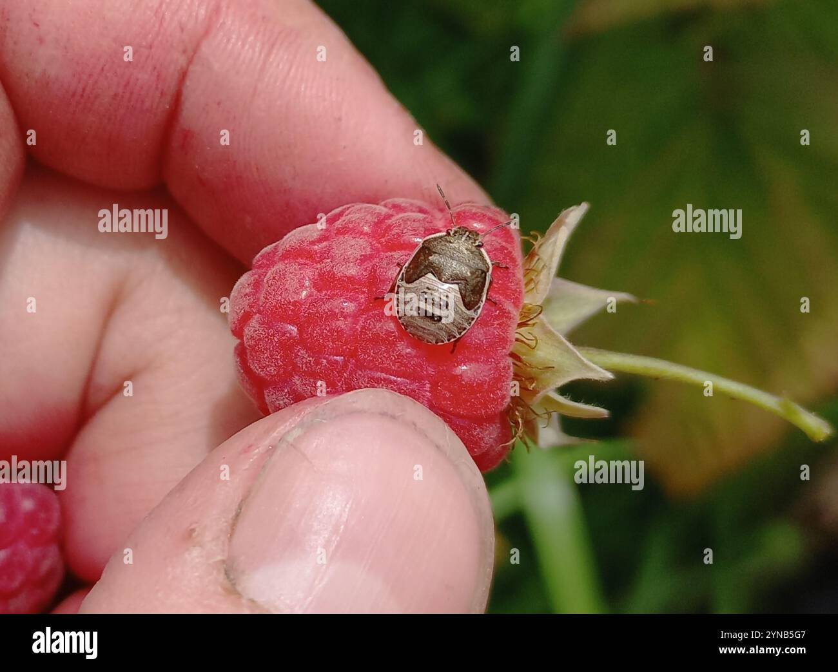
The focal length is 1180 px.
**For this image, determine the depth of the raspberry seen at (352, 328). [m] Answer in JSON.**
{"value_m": 0.090}

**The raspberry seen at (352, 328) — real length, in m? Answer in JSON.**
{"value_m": 0.022}

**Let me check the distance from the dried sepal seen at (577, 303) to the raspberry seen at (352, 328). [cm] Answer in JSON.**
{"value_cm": 2.1}

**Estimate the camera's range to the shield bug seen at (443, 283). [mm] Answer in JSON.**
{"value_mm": 89}

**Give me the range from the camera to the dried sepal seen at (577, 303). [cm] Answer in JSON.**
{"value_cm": 9.9}

